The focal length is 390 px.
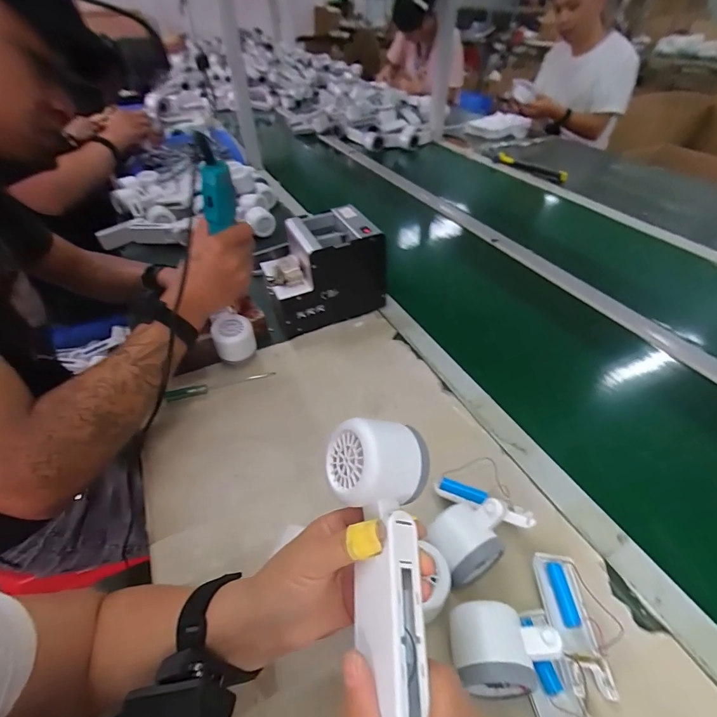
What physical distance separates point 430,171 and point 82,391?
1274mm

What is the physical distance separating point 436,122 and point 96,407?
1.285 m

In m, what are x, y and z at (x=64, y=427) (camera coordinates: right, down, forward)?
(-0.284, 0.067, 0.379)

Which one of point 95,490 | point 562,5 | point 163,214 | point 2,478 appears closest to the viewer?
point 2,478

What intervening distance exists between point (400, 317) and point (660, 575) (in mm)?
456

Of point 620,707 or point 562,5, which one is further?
point 562,5

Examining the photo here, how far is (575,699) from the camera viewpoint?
302 millimetres

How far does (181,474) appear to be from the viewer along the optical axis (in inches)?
18.31

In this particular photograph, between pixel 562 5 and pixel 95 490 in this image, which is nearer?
pixel 95 490

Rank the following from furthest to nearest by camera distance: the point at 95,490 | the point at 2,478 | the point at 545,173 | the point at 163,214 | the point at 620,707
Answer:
the point at 545,173, the point at 163,214, the point at 95,490, the point at 2,478, the point at 620,707

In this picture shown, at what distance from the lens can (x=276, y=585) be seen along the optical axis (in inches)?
9.95

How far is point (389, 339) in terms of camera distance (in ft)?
2.035

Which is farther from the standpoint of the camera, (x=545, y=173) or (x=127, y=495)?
(x=545, y=173)

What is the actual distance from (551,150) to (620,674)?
1.319 metres

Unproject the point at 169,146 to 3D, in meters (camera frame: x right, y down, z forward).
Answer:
(-0.565, -0.636, 1.175)

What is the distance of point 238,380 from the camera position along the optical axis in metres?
0.575

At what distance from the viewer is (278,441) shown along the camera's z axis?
1.686ft

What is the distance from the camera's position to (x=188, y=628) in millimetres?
273

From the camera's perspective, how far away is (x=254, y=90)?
5.231ft

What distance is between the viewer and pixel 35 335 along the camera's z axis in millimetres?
527

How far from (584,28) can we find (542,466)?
1.600 m

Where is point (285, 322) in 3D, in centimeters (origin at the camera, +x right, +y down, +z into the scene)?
(-11.6, -5.7, 62.3)

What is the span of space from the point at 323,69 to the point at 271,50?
0.762 feet
